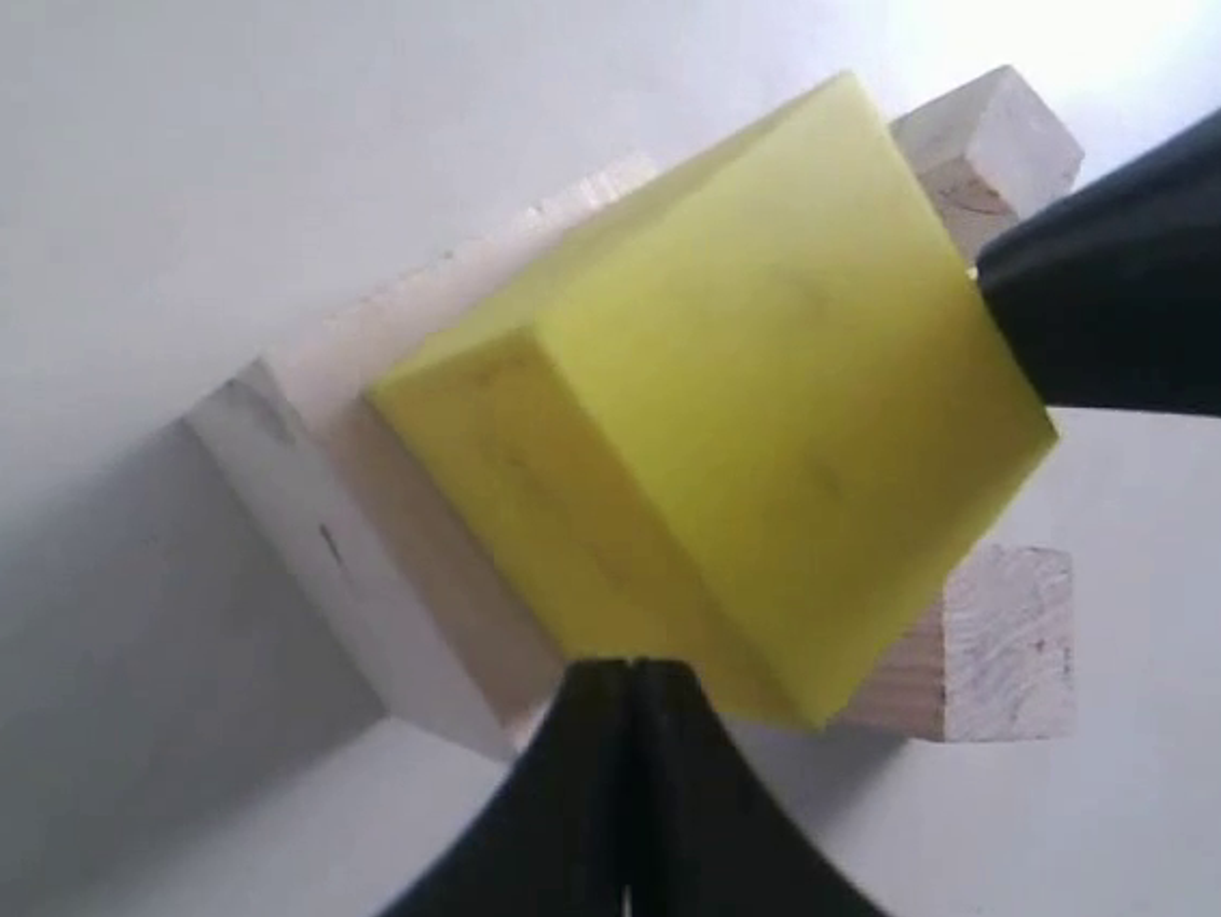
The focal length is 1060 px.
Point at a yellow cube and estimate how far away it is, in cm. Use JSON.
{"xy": [730, 428], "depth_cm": 12.3}
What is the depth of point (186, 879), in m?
0.21
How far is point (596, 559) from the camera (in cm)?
13.7
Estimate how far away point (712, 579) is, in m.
0.12
